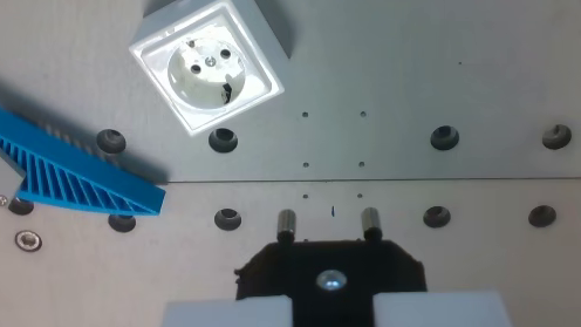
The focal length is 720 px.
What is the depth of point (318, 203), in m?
0.47
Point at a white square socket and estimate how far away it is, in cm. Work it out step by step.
Position in the image: (210, 50)
Opposite edges: (154, 86), (268, 25)
Apparent size = √((268 − 154)² + (86 − 25)²) = 129 px
True size ≈ 7.1 cm
Distance = focal length × true size / apparent size = 720 × 7.1 / 129 = 39.6 cm
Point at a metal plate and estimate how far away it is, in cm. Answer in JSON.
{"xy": [69, 319], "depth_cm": 52.2}
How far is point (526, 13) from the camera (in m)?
0.41
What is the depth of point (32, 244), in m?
0.49
